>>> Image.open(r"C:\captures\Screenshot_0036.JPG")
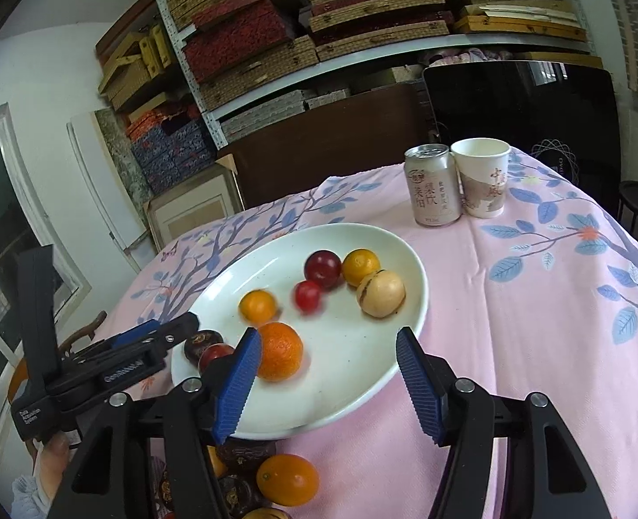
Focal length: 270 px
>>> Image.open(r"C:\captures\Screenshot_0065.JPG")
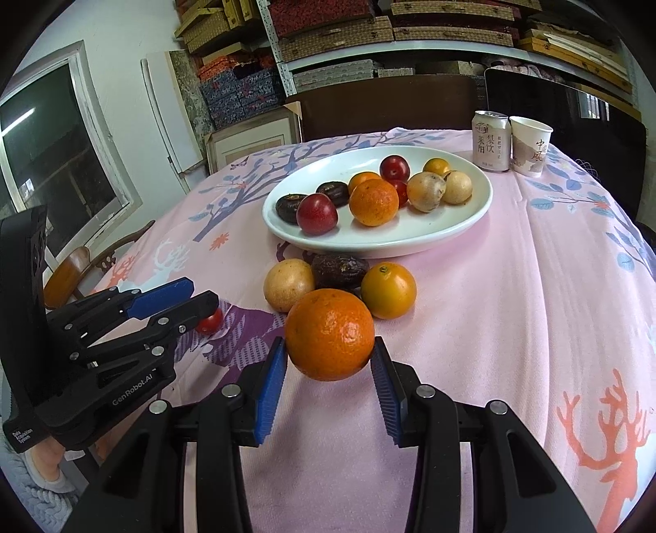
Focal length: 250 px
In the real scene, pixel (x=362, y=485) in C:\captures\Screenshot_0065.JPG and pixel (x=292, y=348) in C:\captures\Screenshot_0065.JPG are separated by 8 cm, point to point.
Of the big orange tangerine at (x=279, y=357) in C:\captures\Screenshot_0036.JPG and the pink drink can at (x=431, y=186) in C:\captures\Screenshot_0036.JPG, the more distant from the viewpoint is the pink drink can.
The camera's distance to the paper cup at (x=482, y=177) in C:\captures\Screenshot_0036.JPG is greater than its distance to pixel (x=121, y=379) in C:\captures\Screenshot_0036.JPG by 14 cm.
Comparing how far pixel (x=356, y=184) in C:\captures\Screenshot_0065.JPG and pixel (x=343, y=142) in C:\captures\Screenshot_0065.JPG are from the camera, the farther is pixel (x=343, y=142) in C:\captures\Screenshot_0065.JPG.
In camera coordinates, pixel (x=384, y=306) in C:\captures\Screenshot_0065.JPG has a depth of 16 cm.
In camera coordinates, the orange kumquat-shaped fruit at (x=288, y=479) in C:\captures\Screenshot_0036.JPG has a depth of 11 cm.
